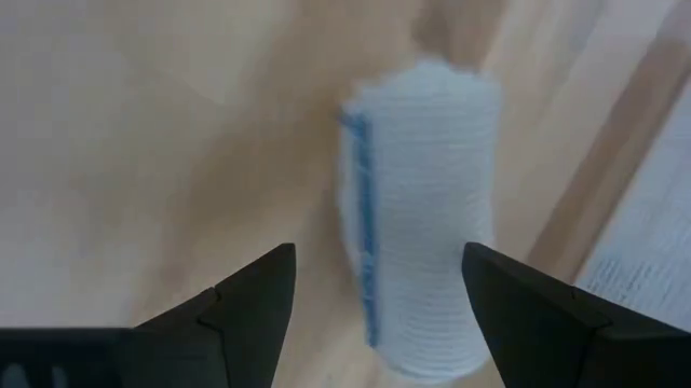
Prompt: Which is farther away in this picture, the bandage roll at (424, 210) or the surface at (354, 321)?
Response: surface at (354, 321)

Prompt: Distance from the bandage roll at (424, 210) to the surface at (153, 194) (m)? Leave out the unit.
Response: 0.090

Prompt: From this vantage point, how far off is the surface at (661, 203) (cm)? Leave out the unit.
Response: 19.5

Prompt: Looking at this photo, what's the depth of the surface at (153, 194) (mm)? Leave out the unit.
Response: 116

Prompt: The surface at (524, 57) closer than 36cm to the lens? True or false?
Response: True

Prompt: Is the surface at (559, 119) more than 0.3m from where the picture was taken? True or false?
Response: False

